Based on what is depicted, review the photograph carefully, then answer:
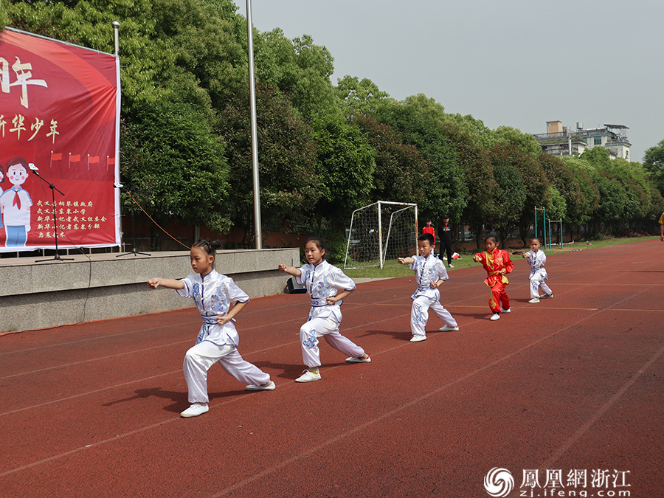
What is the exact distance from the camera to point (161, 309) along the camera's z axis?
38.7 ft

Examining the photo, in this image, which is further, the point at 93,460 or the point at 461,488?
the point at 93,460

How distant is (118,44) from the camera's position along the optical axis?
1421 cm

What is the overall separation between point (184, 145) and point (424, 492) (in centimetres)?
1396

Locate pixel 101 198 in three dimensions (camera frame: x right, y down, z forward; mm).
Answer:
(-4902, -1082, 12328)

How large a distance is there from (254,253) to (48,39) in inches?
244

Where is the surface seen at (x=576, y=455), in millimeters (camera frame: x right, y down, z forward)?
(1529, 1292, 3625)

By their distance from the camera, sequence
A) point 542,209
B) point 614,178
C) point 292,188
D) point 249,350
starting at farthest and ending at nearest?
point 614,178 > point 542,209 > point 292,188 > point 249,350

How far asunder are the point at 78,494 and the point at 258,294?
10.8 meters

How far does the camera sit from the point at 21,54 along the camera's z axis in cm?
1112

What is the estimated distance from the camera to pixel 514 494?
3148 mm

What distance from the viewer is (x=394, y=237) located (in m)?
24.5

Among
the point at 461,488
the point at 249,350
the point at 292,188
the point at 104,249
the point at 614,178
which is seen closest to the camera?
the point at 461,488

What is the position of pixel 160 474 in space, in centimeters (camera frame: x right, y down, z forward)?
(-105, 138, 354)

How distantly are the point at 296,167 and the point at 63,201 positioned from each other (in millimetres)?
8187

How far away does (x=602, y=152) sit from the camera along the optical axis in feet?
235

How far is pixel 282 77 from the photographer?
26.6 m

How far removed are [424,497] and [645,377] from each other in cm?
333

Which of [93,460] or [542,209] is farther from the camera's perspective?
[542,209]

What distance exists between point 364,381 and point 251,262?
8571mm

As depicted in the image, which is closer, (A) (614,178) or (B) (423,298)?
(B) (423,298)

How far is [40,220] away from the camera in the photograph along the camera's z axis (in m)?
11.2

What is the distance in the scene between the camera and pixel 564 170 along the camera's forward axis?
153ft
